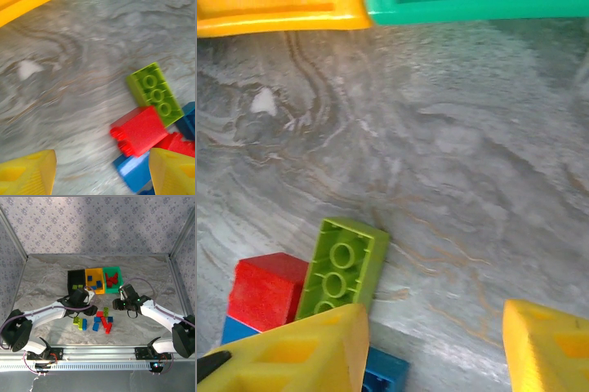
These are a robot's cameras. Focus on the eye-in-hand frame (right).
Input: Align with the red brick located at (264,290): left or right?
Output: left
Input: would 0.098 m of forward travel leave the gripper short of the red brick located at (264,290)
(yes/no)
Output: no
